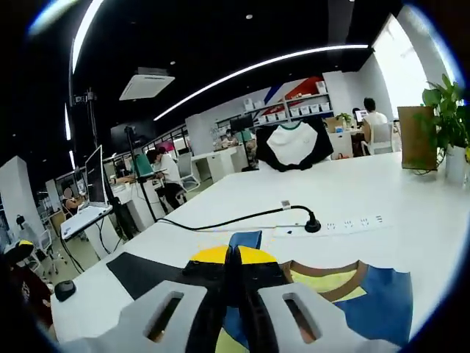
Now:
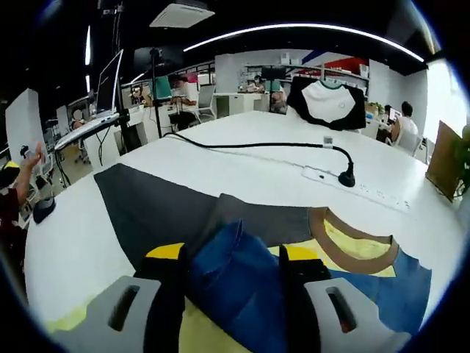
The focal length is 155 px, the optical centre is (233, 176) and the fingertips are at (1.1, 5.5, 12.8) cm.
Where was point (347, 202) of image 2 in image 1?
[316, 246]
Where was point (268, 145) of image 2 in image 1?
[240, 219]
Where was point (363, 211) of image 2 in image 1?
[330, 249]
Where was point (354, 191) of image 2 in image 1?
[321, 234]
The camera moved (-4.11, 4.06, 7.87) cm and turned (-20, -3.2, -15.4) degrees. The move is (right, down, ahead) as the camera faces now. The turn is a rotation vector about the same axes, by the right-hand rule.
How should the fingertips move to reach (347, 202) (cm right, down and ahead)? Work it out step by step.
Match in image 1: (316, 246)
Lens distortion: too large to triangulate
Estimated depth ≈ 19.0 cm
Right of the camera ≈ 17.8 cm
Down from the camera ≈ 4.1 cm
Offset = (right, down, depth) - fingertips = (17.8, 4.1, 19.0) - (1.1, 5.5, 12.8) = (16.7, -1.4, 6.2) cm
Is that point where the fingertips would close? no
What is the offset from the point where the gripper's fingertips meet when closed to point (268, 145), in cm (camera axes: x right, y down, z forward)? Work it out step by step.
Match in image 1: (240, 219)
Lens distortion: small
With the camera's turn undone = (240, 219) rotated by (20, 3.2, 15.4) degrees = (244, 166)
Shift in x = 244 - 268 = -24 px
Pixels from centre = 244 - 233 = 11 px
Depth = (focal length × move right - pixels from centre × move ahead) / shift = (155 × (-4.11) - 11 × 7.87) / (-24) = (-637.05 - 86.57) / (-24) = -723.62 / (-24) = 30.2 cm
Right of the camera ≈ 7.0 cm
Down from the camera ≈ -6.2 cm
Offset = (right, down, depth) - fingertips = (7.0, -6.2, 30.2) - (1.1, 5.5, 12.8) = (5.9, -11.7, 17.4) cm
Is that point where the fingertips would close? no
